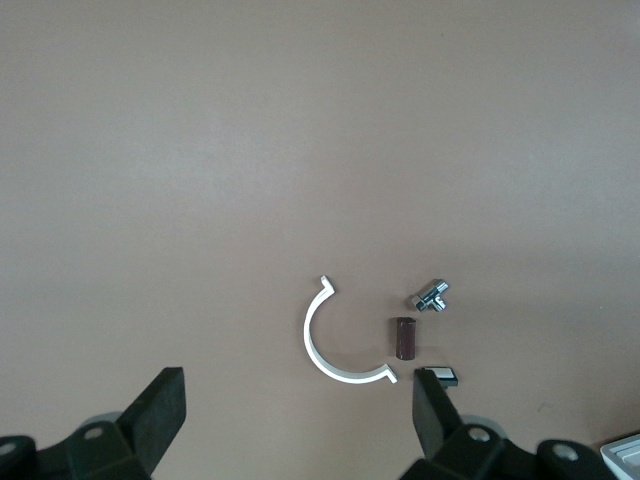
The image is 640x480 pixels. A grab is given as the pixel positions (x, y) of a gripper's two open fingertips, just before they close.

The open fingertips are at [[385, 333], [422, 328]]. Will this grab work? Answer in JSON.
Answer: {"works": true}

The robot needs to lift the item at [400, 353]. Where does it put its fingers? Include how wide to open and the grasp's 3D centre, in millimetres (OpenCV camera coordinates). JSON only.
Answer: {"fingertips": [[389, 335], [418, 335]], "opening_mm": 47, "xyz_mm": [128, 145, 613]}

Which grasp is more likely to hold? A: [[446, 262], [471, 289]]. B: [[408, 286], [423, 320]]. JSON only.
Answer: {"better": "B", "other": "misses"}

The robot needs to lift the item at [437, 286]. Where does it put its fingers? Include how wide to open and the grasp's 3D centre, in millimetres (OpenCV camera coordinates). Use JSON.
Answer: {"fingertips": [[422, 283], [444, 312]], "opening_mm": 59, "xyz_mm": [173, 84, 607]}

